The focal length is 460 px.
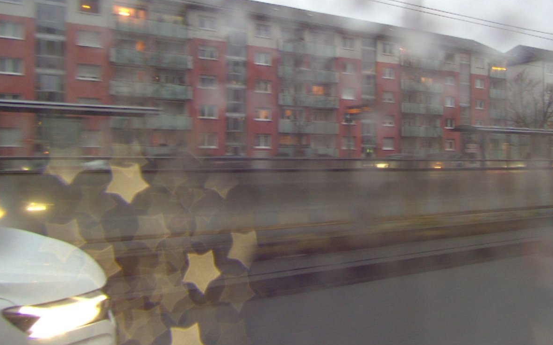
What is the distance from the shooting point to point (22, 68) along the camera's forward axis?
3484cm

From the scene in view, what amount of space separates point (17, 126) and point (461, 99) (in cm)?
5438

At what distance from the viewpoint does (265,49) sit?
44910mm

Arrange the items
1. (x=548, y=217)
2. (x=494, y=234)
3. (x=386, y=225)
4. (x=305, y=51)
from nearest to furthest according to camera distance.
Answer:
(x=386, y=225), (x=494, y=234), (x=548, y=217), (x=305, y=51)

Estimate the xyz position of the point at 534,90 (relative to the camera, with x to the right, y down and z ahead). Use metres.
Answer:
(38.12, -11.66, 67.35)

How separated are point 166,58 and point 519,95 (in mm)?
54937

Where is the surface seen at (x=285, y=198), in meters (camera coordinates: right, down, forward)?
(0.12, 0.32, 5.94)

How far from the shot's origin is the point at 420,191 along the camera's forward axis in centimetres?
693

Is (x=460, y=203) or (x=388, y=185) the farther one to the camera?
(x=460, y=203)

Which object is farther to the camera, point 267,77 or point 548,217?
point 267,77

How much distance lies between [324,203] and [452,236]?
2.32m

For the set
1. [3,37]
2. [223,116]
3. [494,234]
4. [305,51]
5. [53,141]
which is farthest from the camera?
[305,51]

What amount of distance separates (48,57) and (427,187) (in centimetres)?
3987

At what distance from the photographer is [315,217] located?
6.23 meters

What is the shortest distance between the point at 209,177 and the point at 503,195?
459 inches

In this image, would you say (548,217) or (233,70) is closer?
(548,217)

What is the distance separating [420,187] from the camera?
278 inches

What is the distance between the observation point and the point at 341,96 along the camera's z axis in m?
49.4

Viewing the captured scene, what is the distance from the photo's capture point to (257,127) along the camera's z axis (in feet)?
147

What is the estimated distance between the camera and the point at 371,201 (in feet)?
21.5

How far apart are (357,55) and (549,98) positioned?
3028 cm

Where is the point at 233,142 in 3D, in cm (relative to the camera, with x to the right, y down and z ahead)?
(-406, -279, 4370)

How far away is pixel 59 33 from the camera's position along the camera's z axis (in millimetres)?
36046
